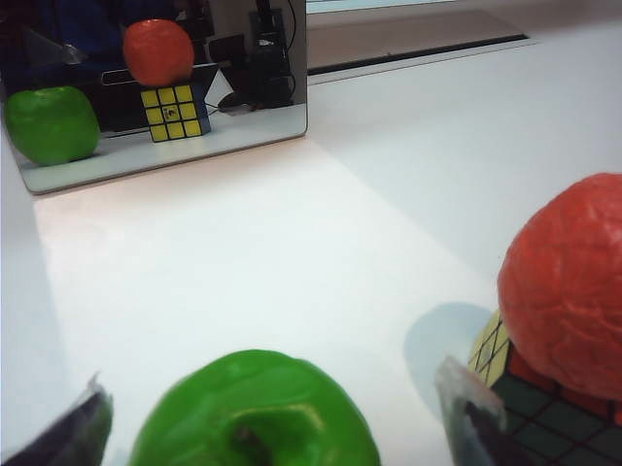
**Question:** Along the gripper's forward direction, how far do the fingertips have left to the apple located at [255, 414] (centimeters)? Tell me briefly.
**Answer:** About 2.0cm.

**Question:** fingertips to the orange-red fruit located at [570, 281], forward component along the tool axis only (centimeters)? Tell me briefly.
**Answer:** I'd say 4.4cm.

**Question:** camera image wise should i go up or down to be aiming at the apple located at [255, 414]
Tell me briefly.
**Answer:** Direction: down.

**Question:** Tell me the horizontal and vertical moves to align the end effector with the orange-red fruit located at [570, 281]. Measure in centimeters. Tell me briefly.
**Answer:** It needs 8.2cm to the right and 0.4cm up.

